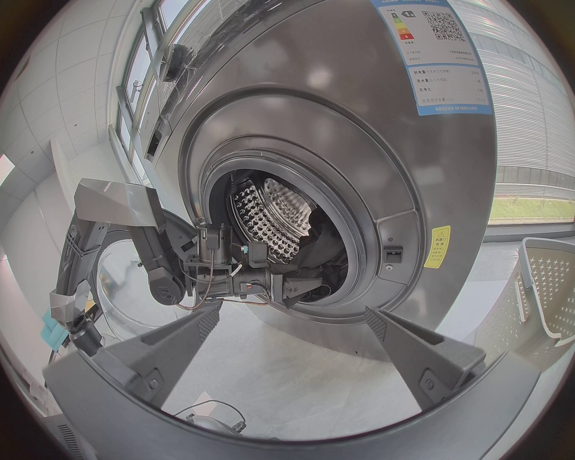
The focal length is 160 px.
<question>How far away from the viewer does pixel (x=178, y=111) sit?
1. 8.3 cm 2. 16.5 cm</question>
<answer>2</answer>
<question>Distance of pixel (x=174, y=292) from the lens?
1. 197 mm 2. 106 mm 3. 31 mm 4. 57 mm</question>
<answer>1</answer>
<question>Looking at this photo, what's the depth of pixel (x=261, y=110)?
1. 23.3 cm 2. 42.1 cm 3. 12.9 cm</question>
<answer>3</answer>
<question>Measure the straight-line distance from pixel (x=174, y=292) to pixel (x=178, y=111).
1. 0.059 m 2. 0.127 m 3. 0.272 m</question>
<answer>3</answer>
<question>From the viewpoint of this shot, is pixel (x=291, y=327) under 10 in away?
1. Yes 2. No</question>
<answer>2</answer>
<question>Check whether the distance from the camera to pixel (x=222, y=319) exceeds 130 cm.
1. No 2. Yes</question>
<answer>1</answer>
